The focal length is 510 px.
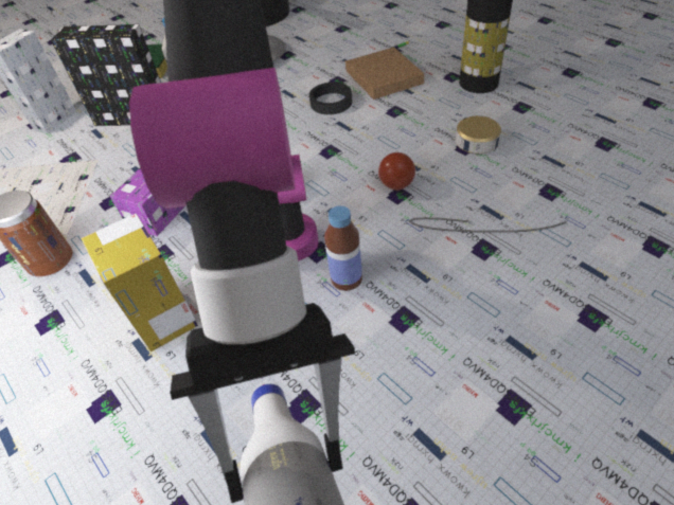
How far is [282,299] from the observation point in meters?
0.293

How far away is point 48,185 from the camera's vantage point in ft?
3.324

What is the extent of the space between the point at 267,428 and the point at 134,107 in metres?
0.229

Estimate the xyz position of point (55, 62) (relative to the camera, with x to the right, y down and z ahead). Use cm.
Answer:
(-73.2, -49.3, 135.7)

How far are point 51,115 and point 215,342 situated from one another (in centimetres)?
105.5

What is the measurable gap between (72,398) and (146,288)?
192 millimetres

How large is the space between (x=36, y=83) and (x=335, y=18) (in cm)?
76.1

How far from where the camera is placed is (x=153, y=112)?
25.9 centimetres

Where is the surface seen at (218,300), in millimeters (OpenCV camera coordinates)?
(-65, 27, 286)

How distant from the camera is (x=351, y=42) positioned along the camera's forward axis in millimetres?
1312

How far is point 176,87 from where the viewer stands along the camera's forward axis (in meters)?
0.268

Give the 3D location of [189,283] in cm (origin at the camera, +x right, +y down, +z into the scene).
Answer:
(-23.4, 4.9, 81.8)

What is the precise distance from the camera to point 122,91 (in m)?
1.069

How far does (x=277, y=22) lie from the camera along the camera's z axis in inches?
55.83

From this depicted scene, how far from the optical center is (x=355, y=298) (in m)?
0.770

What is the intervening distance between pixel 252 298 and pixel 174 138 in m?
0.093

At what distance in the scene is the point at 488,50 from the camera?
1.036 meters
